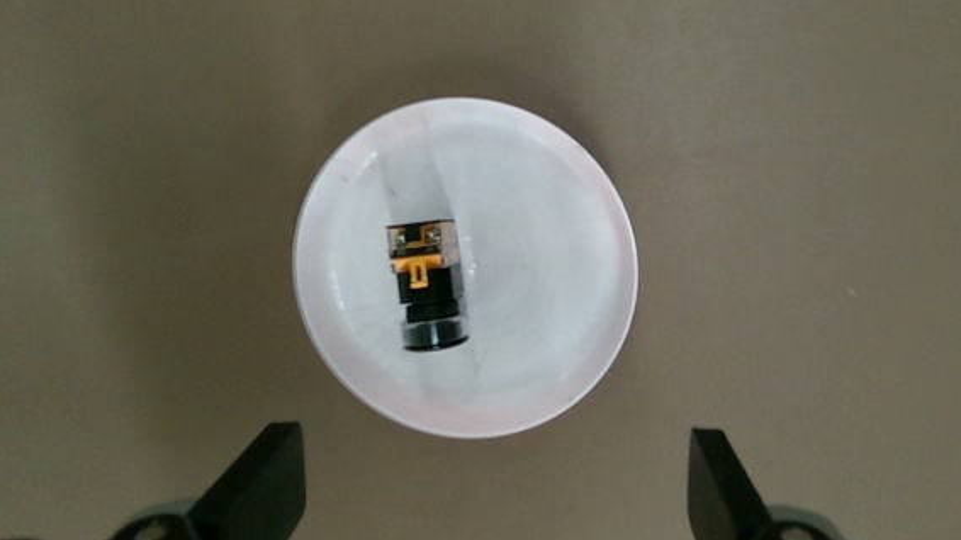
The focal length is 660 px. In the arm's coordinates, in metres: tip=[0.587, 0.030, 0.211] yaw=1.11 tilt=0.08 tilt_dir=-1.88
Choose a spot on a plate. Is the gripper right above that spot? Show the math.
Plate: pixel (547, 243)
Going straight down, the gripper lands at: (552, 266)
Error right in the image ≈ -0.003 m
Error up in the image ≈ 0.013 m
Image right, in the arm's axes = (cos(yaw), sin(yaw)) = (cos(1.11), sin(1.11)) = (0.445, 0.896)
Image up, in the arm's axes = (-sin(yaw), cos(yaw)) = (-0.896, 0.445)
Move = error right × image right + error up × image up = -0.003 × (0.445, 0.896) + 0.013 × (-0.896, 0.445) = (-0.013, 0.003) m
New position = tip + move = (0.587, 0.030) + (-0.013, 0.003) = (0.574, 0.033) m
Length of the move = √((-0.013)² + 0.003²) = 0.013 m
Lined up (within 0.02 m)? 0.013 < 0.02, so yes
